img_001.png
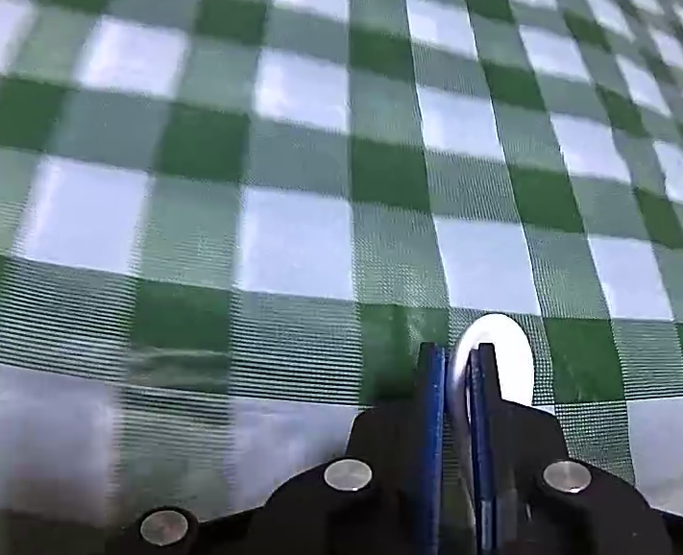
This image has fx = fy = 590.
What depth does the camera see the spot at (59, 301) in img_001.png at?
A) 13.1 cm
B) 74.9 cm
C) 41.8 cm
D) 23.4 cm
A
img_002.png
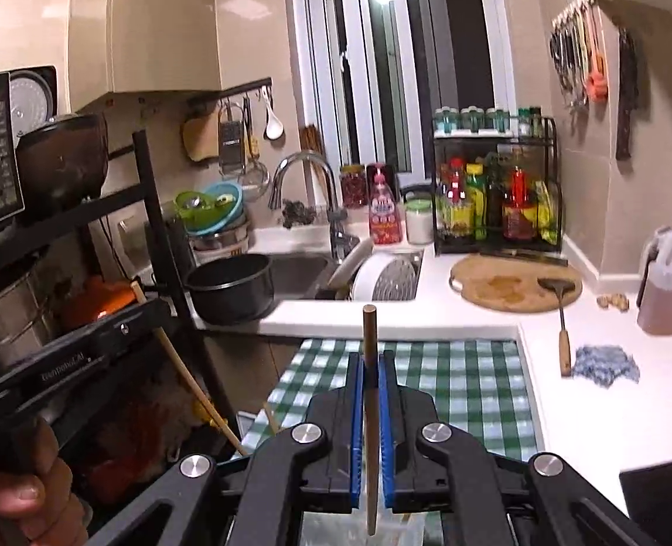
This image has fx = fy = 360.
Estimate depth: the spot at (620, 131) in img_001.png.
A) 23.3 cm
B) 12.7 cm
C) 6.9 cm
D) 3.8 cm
A
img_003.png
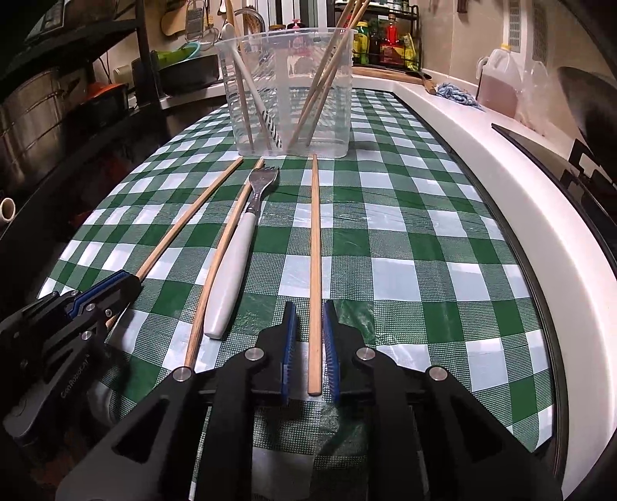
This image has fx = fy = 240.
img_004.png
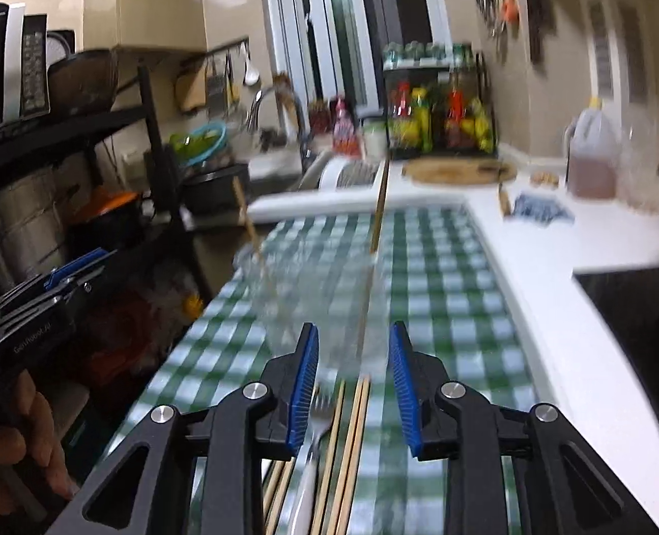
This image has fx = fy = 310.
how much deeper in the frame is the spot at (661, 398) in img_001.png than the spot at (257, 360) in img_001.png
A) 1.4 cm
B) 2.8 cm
B
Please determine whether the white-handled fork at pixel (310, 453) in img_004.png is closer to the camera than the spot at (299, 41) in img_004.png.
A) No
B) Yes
B
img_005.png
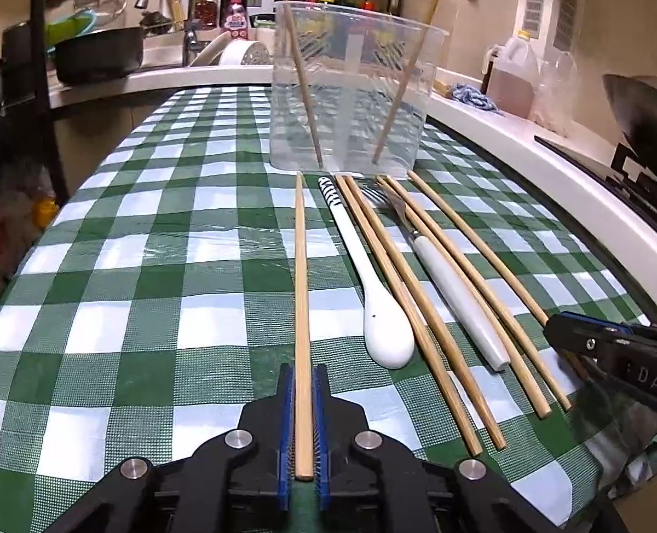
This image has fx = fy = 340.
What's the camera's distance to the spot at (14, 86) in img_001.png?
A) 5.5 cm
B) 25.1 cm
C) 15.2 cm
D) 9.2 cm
C
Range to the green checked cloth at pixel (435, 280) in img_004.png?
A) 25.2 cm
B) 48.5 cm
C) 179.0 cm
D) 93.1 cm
B
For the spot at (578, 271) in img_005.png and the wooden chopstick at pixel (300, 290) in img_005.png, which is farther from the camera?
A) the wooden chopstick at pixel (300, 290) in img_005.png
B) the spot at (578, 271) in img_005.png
B
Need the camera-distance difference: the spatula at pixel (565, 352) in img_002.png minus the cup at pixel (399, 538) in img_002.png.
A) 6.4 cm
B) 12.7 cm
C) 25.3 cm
C
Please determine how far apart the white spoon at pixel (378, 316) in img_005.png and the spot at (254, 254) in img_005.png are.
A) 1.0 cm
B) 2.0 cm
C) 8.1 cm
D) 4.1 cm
C
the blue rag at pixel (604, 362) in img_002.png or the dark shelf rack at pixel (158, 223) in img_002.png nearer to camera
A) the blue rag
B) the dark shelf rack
A
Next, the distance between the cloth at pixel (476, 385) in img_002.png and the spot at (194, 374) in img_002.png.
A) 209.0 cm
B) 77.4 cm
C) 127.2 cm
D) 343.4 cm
B
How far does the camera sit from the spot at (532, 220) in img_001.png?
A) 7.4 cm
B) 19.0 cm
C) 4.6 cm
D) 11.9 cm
B
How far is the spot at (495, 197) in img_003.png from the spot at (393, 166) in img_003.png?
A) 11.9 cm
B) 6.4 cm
A
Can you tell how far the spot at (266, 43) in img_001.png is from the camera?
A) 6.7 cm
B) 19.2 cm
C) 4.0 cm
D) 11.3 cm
B
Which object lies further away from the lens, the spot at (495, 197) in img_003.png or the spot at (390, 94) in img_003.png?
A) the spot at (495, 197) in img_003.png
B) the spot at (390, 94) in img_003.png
B
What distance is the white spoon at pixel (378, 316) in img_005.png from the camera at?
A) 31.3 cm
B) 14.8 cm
B
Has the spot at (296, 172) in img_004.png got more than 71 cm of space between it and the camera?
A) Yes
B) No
A
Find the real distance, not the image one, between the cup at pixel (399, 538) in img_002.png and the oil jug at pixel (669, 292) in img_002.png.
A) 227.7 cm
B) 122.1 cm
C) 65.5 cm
C
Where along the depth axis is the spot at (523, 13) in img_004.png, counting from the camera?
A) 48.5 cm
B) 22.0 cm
A
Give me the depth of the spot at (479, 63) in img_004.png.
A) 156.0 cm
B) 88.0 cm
B
